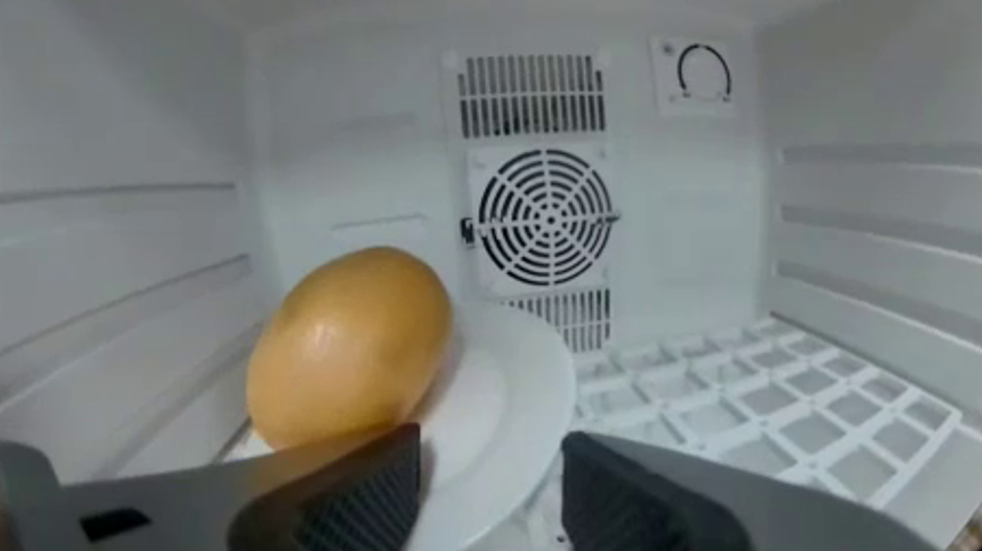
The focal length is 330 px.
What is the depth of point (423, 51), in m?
0.16
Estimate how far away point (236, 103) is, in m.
0.15
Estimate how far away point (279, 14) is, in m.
0.13
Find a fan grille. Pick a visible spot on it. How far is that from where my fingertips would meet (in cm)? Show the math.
Where the fingertips would meet: at (471, 417), depth ≈ 10.7 cm
Fan grille: at (545, 216), depth ≈ 18.9 cm
Forward = object depth - fingertip depth = 18.9 - 10.7 = 8.2 cm
Right of the fingertips ≈ 3.8 cm
Down from the fingertips ≈ -8.0 cm
Total distance = sqrt(forward^2 + right^2 + down^2) = sqrt(8.2^2 + 3.8^2 + (-8.0)^2) = 12.1 cm
